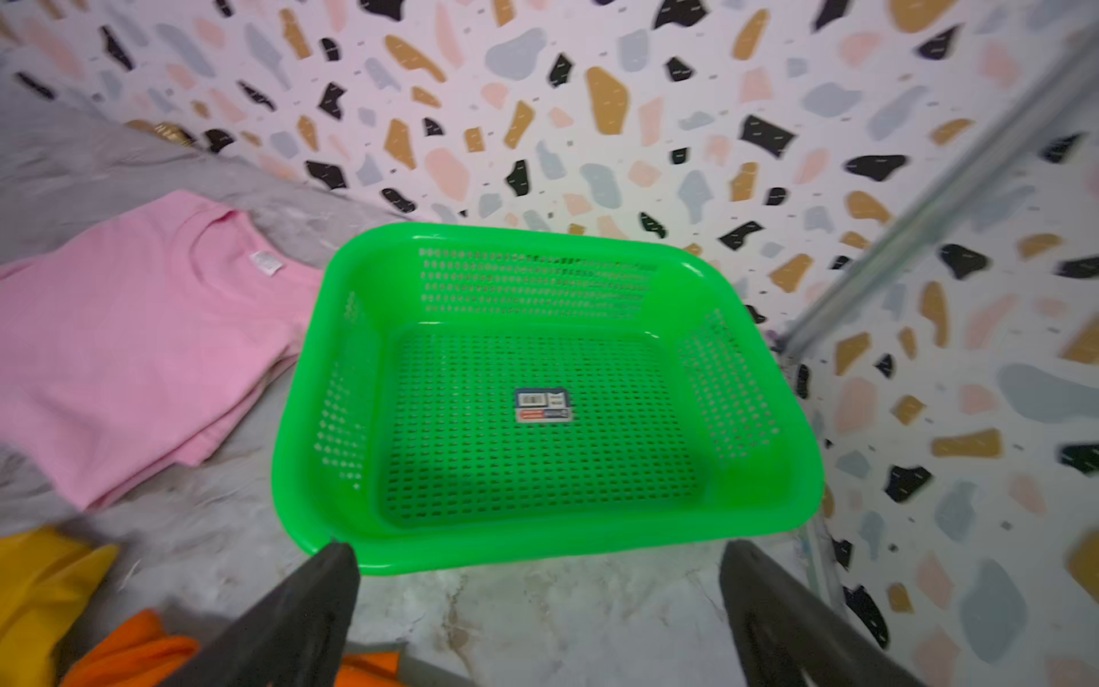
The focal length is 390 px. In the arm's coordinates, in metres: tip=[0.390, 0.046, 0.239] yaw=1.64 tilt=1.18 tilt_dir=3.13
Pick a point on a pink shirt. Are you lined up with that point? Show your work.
Pink shirt: at (150, 327)
Going straight down, the gripper lands at: (480, 648)
Gap right in the image ≈ -0.306 m
Gap up in the image ≈ 0.199 m
Image right, in the arm's axes = (cos(yaw), sin(yaw)) = (cos(1.64), sin(1.64)) = (-0.069, 0.998)
Image up, in the arm's axes = (-sin(yaw), cos(yaw)) = (-0.998, -0.069)
Move = gap right × image right + gap up × image up = -0.306 × (-0.069, 0.998) + 0.199 × (-0.998, -0.069) = (-0.177, -0.319) m
New position = tip + move = (0.390, 0.046) + (-0.177, -0.319) = (0.213, -0.273) m
Length of the move = √((-0.177)² + (-0.319)²) = 0.365 m
Lined up (within 0.02 m)? 0.365 ≥ 0.02, so no
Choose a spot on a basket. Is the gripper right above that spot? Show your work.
Basket: at (544, 399)
Going straight down, the gripper lands at: (480, 648)
Gap right in the image ≈ 0.041 m
Gap up in the image ≈ 0.185 m
Image right, in the arm's axes = (cos(yaw), sin(yaw)) = (cos(1.64), sin(1.64)) = (-0.069, 0.998)
Image up, in the arm's axes = (-sin(yaw), cos(yaw)) = (-0.998, -0.069)
Move = gap right × image right + gap up × image up = 0.041 × (-0.069, 0.998) + 0.185 × (-0.998, -0.069) = (-0.187, 0.028) m
New position = tip + move = (0.390, 0.046) + (-0.187, 0.028) = (0.203, 0.074) m
Length of the move = √((-0.187)² + 0.028²) = 0.189 m
Lined up (within 0.02 m)? 0.189 ≥ 0.02, so no
